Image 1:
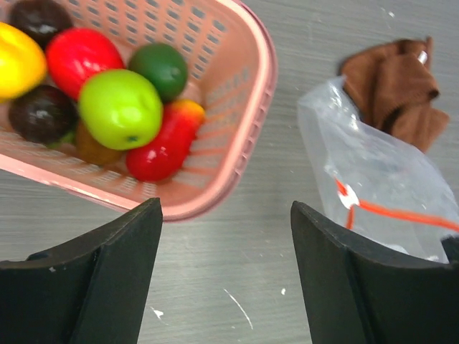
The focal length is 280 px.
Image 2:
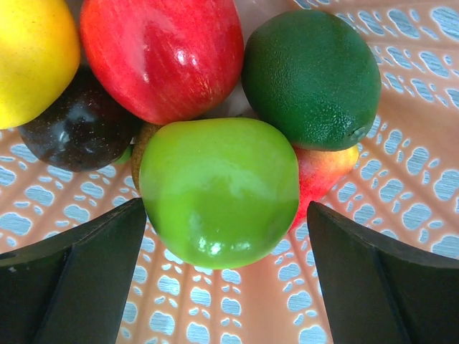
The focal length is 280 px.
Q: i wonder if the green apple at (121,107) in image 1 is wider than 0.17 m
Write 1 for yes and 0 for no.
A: 0
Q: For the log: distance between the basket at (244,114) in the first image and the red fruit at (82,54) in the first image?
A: 0.186 m
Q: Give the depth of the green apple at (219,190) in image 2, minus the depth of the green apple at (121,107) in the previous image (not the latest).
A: -0.143 m
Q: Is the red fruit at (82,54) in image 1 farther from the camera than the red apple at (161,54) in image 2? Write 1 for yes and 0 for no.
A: 1
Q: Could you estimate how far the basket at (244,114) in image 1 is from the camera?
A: 0.235 m
